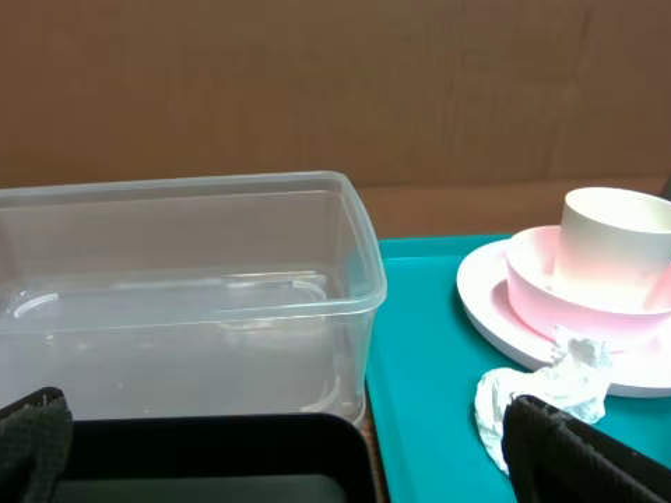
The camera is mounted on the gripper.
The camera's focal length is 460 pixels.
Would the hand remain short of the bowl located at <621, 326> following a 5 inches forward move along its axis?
Yes.
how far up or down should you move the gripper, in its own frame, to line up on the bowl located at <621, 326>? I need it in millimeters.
Down: 101 millimeters.
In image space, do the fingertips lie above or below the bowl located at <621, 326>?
Below.
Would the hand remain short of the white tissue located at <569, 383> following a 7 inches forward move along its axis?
No.
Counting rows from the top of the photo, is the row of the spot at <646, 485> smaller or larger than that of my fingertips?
Larger.
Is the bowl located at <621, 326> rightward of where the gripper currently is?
Yes.
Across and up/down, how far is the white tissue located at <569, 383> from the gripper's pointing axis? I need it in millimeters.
Right: 166 millimeters / down: 114 millimeters.
